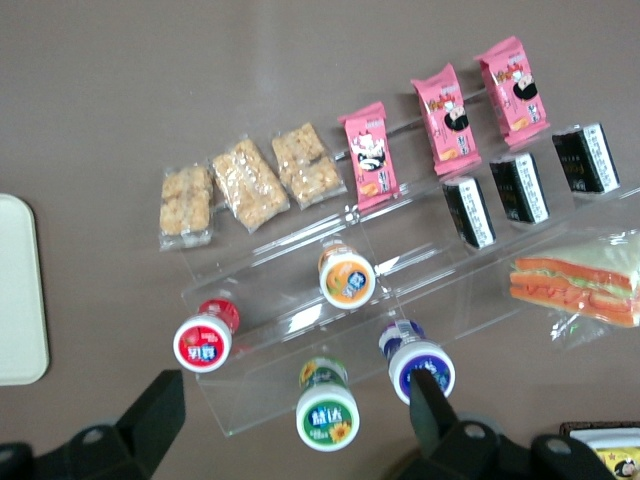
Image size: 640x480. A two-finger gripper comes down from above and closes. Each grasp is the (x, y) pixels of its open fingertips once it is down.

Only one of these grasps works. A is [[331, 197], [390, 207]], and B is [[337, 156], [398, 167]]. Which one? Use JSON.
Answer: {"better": "B", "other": "off_balance"}

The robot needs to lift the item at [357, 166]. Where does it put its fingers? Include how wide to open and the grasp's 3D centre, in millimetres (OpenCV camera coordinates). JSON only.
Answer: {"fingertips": [[342, 170], [393, 158]], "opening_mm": 68, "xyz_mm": [57, -99, 500]}

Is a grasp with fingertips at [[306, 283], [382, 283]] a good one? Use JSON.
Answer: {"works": true}

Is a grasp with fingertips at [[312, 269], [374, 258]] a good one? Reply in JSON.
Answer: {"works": true}

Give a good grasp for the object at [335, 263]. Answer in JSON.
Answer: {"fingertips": [[312, 289], [377, 259]]}

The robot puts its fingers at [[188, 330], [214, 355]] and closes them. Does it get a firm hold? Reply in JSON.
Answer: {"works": false, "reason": "too_narrow"}

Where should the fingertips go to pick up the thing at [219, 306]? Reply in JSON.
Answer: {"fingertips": [[178, 314], [239, 354]]}

